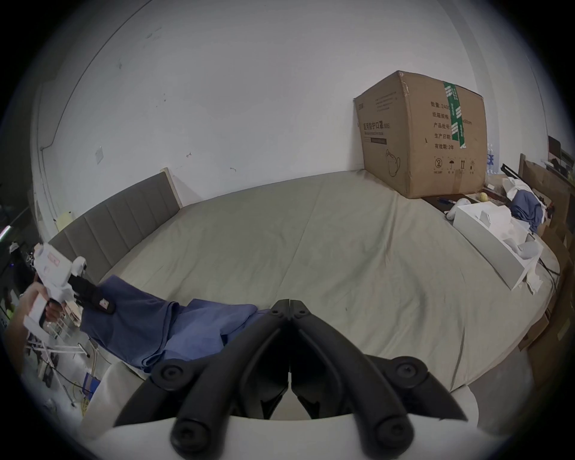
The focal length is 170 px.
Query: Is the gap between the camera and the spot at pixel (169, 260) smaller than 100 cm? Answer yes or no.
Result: Yes
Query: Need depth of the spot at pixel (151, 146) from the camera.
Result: 106.5 cm
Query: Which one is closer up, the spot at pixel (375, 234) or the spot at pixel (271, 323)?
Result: The spot at pixel (271, 323)
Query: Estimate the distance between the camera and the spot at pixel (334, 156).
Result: 107.0 cm
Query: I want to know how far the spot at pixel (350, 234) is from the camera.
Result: 43.9 cm
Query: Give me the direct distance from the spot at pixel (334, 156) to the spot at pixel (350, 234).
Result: 83.2 cm
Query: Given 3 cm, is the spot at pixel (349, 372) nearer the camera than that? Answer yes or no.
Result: No
